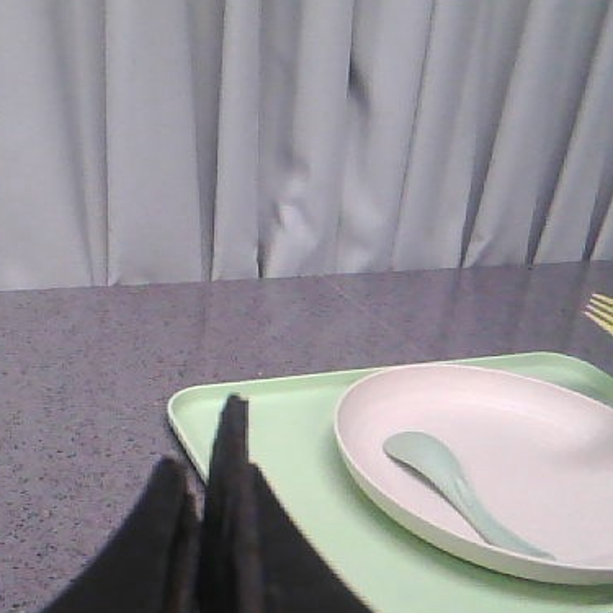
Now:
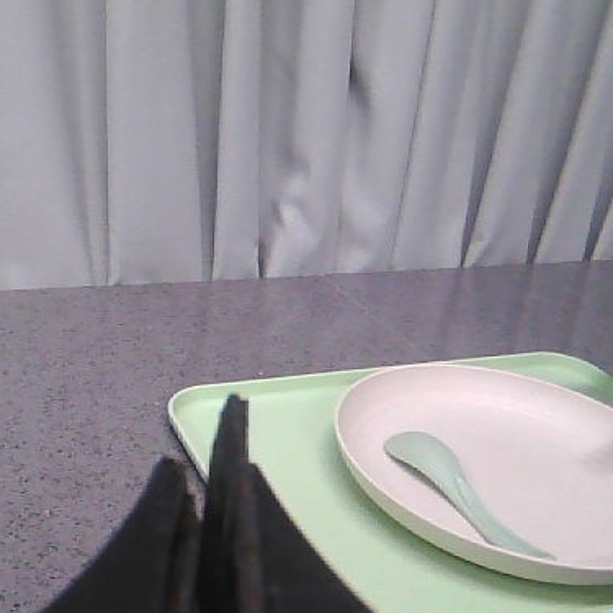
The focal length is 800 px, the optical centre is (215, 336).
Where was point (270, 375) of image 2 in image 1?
[270, 375]
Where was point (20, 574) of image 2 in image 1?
[19, 575]
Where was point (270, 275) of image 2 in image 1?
[270, 275]
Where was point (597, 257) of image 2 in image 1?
[596, 257]
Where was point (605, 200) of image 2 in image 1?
[605, 200]
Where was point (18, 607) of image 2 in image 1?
[17, 607]
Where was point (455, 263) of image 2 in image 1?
[454, 264]
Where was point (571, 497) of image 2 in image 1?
[570, 497]
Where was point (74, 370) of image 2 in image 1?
[73, 370]
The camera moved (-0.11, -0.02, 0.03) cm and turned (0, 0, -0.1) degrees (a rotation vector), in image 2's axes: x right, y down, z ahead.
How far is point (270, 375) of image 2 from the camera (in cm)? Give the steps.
Same point in image 1: (270, 375)
Lens distortion: small
Corrected for the turn = (270, 375) rotated by (0, 0, 0.1) degrees = (270, 375)
Disparity in x = 270 - 270 = 0 px, too small to triangulate
Estimated depth ~ 63.8 cm
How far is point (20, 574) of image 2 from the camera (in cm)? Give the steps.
Same point in image 1: (19, 575)
Lens distortion: small
Corrected for the turn = (19, 575) rotated by (0, 0, 0.1) degrees = (19, 575)
Disparity in x = 19 - 20 = -1 px, too small to triangulate
Estimated depth ~ 41.3 cm
